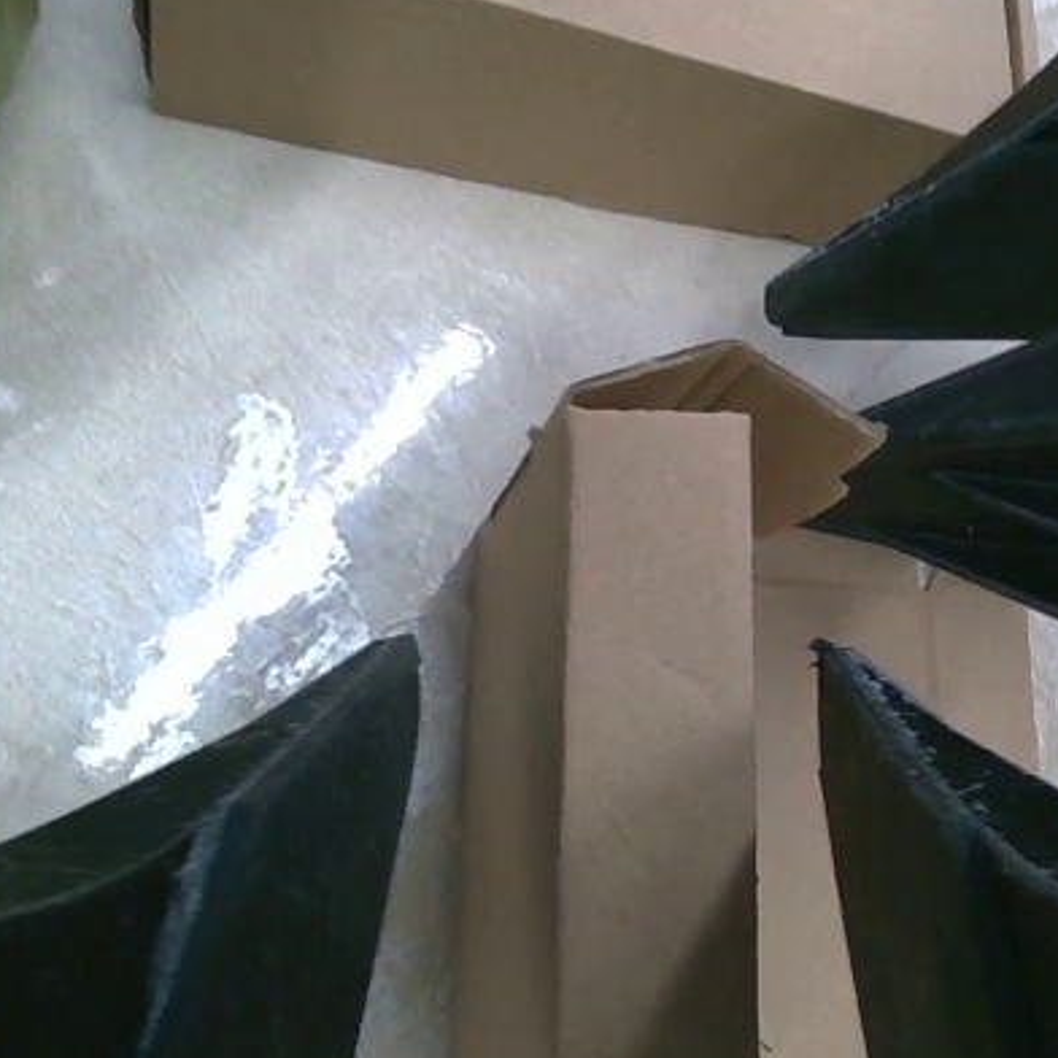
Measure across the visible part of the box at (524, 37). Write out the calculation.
True size ≈ 17.9 cm
Edge pixels: (144, 37), (1010, 37)
Apparent size = 1010 − 144 = 866 px
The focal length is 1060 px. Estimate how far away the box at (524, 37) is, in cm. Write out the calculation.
Distance = focal length × true size / apparent size = 1060 × 17.9 / 866 = 21.9 cm
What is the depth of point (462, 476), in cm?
21.1
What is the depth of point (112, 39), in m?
0.205
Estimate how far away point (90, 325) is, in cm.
19.0
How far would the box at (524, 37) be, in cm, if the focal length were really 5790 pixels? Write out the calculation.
Distance = focal length × true size / apparent size = 5790 × 17.9 / 866 = 119.7 cm
